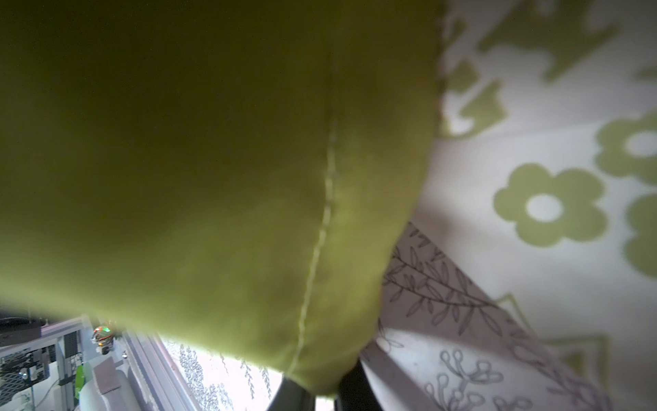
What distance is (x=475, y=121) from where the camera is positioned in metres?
0.06

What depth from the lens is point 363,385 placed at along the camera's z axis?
0.06 meters

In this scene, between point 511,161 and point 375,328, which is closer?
point 511,161

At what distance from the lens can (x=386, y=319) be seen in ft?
0.28

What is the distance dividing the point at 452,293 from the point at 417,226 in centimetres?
2.2

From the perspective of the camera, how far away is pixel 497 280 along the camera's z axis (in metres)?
0.07

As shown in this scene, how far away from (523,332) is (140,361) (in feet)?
1.32

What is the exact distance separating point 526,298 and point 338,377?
56 millimetres

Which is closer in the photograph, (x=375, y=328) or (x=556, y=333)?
(x=556, y=333)

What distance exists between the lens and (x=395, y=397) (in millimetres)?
86

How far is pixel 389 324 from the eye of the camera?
86mm

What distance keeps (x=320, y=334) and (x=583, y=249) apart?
0.07m

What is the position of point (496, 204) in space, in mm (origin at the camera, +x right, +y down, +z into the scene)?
(48, 1, 63)

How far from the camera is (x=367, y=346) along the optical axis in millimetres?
92

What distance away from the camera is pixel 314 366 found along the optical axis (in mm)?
68

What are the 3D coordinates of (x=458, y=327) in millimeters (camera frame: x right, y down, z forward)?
(42, 37, 72)
